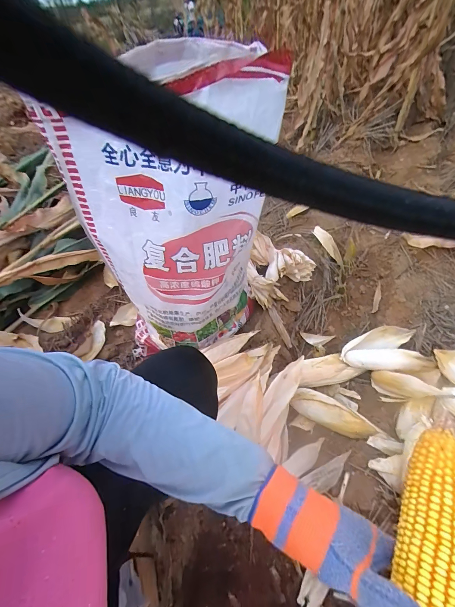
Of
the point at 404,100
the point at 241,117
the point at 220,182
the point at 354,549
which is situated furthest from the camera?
the point at 404,100

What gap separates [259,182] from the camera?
0.529 metres

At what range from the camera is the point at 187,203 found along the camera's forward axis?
1.653ft

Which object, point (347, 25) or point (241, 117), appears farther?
point (347, 25)

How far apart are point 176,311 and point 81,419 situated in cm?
40.9

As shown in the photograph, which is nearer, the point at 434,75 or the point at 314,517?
the point at 314,517

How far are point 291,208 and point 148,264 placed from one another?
1083mm

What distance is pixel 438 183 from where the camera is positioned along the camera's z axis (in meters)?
1.410

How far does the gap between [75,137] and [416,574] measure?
678 mm

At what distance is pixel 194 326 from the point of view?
2.370 feet

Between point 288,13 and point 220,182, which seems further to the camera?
point 288,13

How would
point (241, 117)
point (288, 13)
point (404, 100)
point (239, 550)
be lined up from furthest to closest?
point (288, 13) > point (404, 100) > point (239, 550) > point (241, 117)

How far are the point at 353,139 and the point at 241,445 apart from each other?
6.452ft

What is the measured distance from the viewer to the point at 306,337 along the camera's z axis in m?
0.986

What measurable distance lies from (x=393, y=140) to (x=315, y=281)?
131.3cm

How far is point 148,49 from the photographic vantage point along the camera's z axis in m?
0.521

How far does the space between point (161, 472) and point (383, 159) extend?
2124 millimetres

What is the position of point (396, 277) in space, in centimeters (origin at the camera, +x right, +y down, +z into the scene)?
(64.7, -10.0, 107.3)

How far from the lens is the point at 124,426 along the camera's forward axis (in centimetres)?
29.6

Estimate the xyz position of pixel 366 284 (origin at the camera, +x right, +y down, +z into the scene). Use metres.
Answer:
(0.546, -0.074, 1.102)

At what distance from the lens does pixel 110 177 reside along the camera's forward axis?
52.0 cm

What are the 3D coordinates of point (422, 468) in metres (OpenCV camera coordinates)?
(0.164, 0.139, 0.237)

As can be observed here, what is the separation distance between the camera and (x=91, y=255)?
3.101 feet
